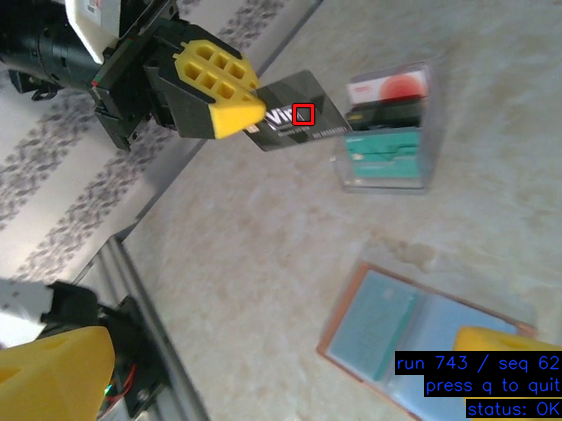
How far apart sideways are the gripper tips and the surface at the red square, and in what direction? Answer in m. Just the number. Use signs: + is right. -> +0.015
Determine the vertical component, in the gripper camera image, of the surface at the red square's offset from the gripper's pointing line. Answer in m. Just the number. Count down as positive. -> -0.033
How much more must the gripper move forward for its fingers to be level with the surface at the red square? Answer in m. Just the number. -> 0.163
